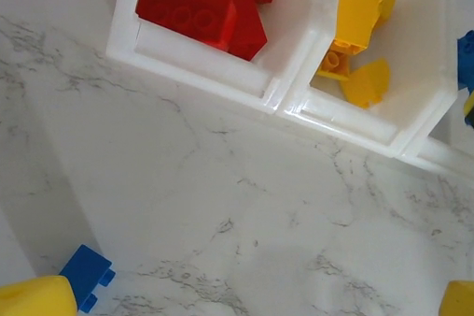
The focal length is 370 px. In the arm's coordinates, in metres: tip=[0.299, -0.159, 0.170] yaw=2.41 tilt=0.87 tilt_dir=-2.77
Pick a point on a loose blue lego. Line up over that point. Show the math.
Loose blue lego: pixel (88, 276)
Going straight down, the gripper lands at: (139, 280)
Gap right in the picture ≈ -0.033 m
Gap up in the picture ≈ 0.002 m
Picture right, in the arm's axes = (cos(yaw), sin(yaw)) = (cos(2.41), sin(2.41)) = (-0.744, 0.668)
Picture up, in the arm's axes = (-sin(yaw), cos(yaw)) = (-0.668, -0.744)
Move = gap right × picture right + gap up × picture up = -0.033 × (-0.744, 0.668) + 0.002 × (-0.668, -0.744) = (0.023, -0.024) m
Goal = tip + move = (0.299, -0.159) + (0.023, -0.024) = (0.322, -0.183) m
Length of the move = √(0.023² + (-0.024)²) = 0.033 m
Lined up before the move (within 0.02 m)? 0.033 ≥ 0.02, so no
